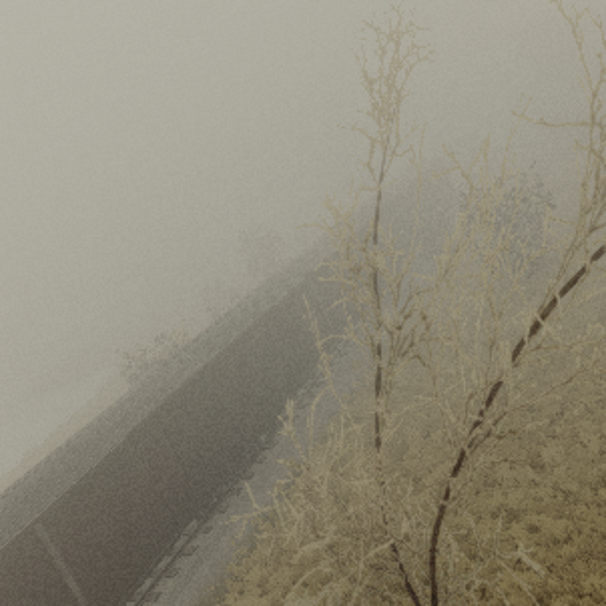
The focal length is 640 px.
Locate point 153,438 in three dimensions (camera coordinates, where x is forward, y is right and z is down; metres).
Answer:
(19.44, -4.75, 4.28)

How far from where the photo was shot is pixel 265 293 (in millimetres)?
28786

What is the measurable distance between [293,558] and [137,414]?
21.1ft

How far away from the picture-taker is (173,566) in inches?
784

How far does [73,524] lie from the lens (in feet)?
53.2

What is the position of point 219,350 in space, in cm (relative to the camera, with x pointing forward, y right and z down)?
(2339, -320, 181)

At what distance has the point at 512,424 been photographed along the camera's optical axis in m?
20.8

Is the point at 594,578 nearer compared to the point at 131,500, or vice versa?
the point at 594,578

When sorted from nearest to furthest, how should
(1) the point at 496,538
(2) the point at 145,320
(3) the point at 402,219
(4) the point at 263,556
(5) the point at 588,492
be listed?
1. (1) the point at 496,538
2. (5) the point at 588,492
3. (4) the point at 263,556
4. (3) the point at 402,219
5. (2) the point at 145,320

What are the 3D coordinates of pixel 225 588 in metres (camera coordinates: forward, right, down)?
(18.49, -2.38, 8.51)

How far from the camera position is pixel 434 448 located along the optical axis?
70.2 ft

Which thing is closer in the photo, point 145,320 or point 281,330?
point 281,330

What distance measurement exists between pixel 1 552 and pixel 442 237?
33819 mm

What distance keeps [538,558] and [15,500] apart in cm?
1308

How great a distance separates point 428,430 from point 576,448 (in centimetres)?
613

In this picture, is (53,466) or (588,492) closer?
(588,492)

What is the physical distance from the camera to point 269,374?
25.6 metres

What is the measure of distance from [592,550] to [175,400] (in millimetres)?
12352

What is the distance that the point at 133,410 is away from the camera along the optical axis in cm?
2008

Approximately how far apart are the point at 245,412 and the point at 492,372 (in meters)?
9.65

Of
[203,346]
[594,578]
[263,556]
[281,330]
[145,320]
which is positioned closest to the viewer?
[594,578]

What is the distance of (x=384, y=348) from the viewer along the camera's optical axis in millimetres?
32234
